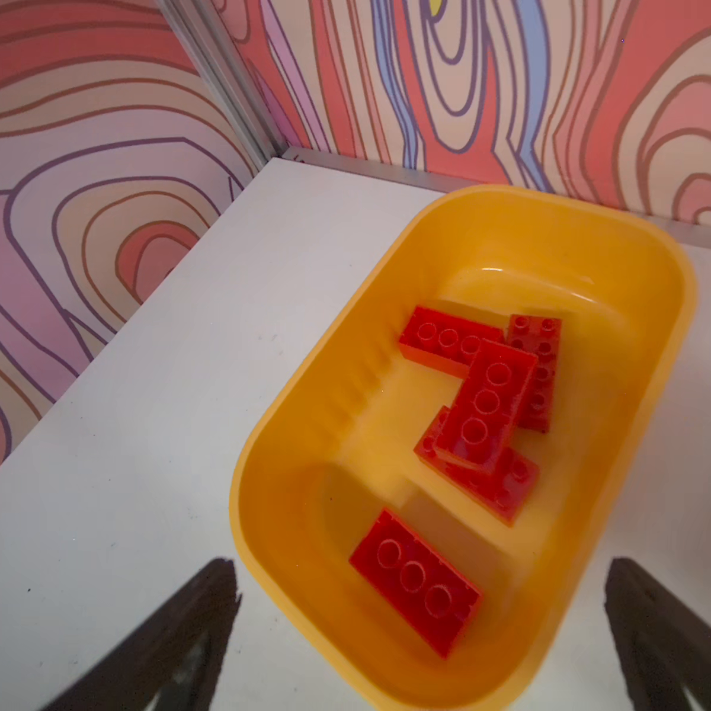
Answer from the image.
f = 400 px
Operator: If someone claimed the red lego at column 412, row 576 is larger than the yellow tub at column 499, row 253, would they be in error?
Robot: yes
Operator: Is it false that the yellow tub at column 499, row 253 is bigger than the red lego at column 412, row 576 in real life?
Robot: no
